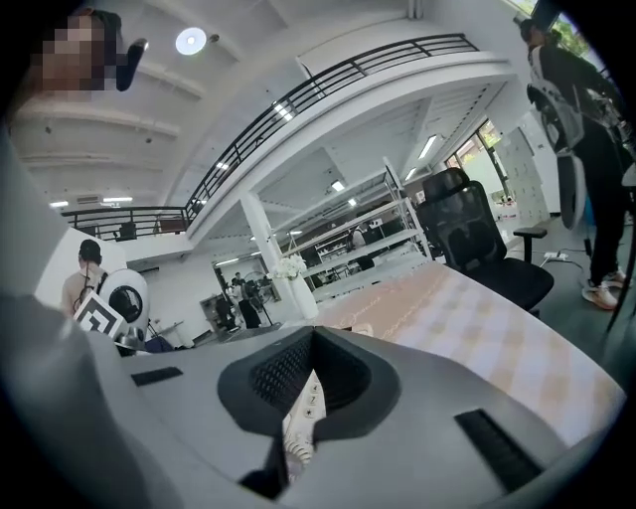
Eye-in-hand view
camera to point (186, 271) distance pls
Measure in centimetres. ~350.3 centimetres.
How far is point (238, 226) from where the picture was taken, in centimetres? ~374.9 centimetres.
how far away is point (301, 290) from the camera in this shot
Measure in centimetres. ~57.3 centimetres.
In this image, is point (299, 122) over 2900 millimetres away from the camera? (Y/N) N.
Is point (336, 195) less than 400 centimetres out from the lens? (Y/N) Y.
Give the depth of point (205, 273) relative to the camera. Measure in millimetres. ~3950 millimetres.
